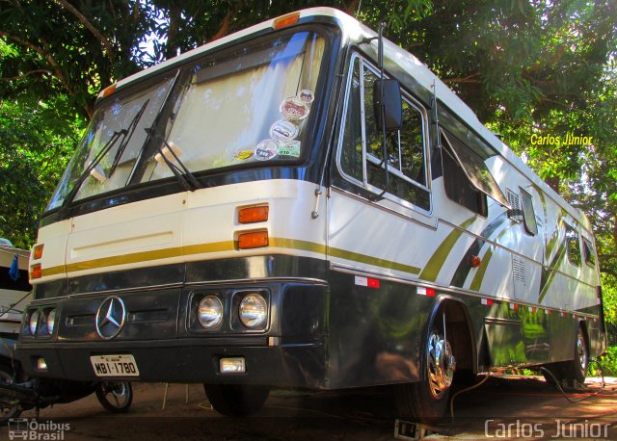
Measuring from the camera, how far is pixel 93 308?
12.0 feet

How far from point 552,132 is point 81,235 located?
9907mm

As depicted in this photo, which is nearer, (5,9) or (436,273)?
(436,273)

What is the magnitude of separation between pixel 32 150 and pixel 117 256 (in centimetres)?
982

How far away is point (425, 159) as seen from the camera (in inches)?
179

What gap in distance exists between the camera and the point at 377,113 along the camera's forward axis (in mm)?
3609

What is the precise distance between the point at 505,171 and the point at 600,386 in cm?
515

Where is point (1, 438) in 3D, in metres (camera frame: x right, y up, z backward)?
(-2.77, -1.97, -4.98)

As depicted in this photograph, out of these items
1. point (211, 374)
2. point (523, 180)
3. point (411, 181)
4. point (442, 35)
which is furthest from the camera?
point (442, 35)

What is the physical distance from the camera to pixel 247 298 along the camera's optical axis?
3.10 metres

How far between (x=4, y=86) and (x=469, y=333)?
8.16 metres

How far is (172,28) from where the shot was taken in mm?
8164

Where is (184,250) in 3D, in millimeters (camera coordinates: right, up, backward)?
(-752, -184, -3357)

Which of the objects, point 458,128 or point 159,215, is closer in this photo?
point 159,215

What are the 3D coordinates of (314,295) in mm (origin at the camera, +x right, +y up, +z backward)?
(36, -424, -3139)

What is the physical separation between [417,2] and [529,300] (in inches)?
150

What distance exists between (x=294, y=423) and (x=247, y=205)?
9.82 feet

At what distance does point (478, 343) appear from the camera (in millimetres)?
4973

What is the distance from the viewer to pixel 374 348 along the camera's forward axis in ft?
11.7

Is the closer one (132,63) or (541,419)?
(541,419)

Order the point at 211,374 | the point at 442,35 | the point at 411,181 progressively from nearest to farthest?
the point at 211,374 → the point at 411,181 → the point at 442,35

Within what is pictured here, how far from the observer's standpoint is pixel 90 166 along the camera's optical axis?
4.32 meters

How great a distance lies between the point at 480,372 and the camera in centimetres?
491
